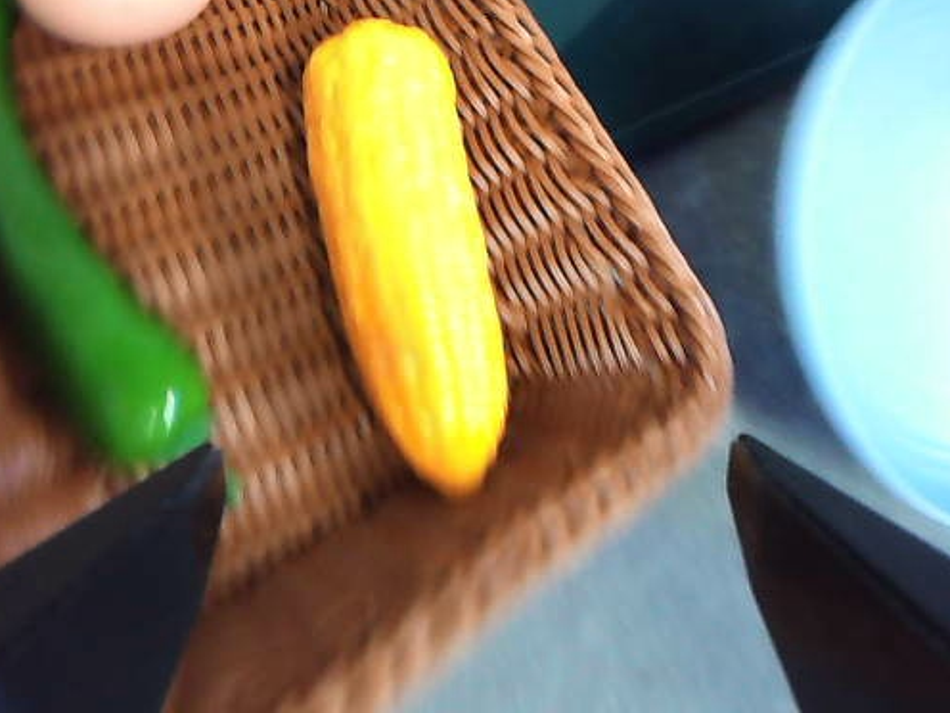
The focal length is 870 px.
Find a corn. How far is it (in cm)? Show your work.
Location: (403, 276)
Edge pixels: (362, 19), (453, 496)
Span in the image = sqrt((453 - 362)^2 + (496 - 19)^2) = 486 px
Physical span: about 14.0 cm
Distance = focal length * physical span / span in the image = 870 * 14.0 / 486 = 25.1 cm
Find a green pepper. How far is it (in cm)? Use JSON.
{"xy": [54, 273], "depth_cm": 21.3}
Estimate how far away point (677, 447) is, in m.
0.236
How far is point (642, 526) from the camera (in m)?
0.298
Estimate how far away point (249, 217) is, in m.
0.269
